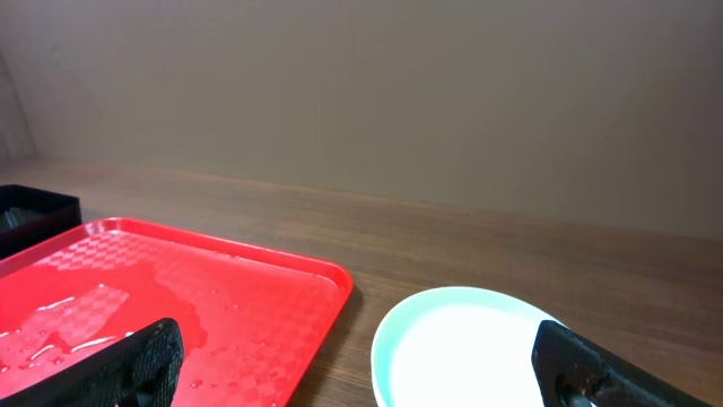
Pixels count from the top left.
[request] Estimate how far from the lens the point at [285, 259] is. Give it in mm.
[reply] Depth: 445 mm.
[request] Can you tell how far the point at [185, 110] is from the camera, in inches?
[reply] It's about 27.7 in away.
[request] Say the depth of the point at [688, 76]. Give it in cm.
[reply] 46.4 cm or so.
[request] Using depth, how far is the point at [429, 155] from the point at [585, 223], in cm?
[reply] I'd say 26.7 cm.
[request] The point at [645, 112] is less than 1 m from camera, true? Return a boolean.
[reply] true
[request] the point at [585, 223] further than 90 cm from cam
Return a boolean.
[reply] false
